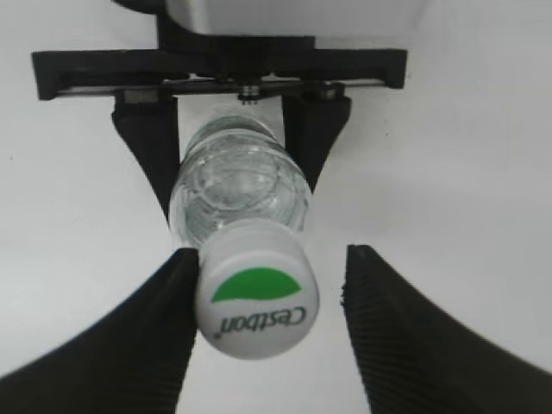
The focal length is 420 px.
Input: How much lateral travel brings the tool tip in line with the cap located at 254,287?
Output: Just about 0.5 cm left.
